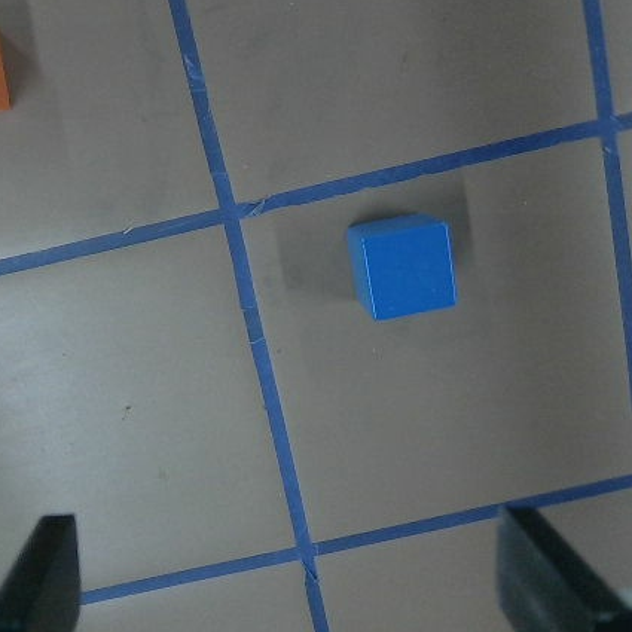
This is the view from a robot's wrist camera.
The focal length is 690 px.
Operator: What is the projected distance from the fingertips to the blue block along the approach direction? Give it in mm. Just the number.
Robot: 231
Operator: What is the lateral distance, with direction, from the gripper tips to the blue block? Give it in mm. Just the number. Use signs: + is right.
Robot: 82
